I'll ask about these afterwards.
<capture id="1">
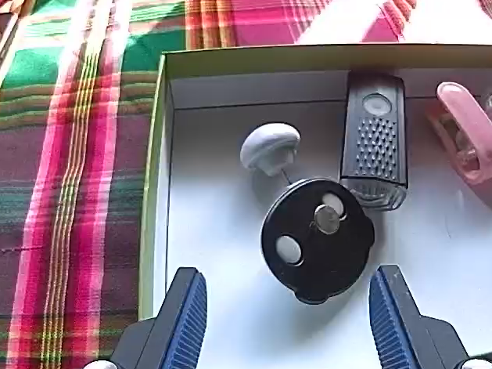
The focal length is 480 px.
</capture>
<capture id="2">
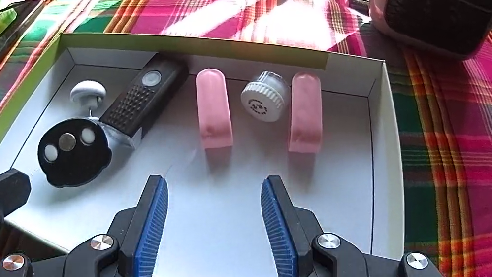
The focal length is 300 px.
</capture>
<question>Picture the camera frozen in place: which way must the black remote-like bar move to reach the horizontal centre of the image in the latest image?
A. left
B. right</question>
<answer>B</answer>
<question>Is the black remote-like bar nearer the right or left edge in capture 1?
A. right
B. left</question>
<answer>A</answer>
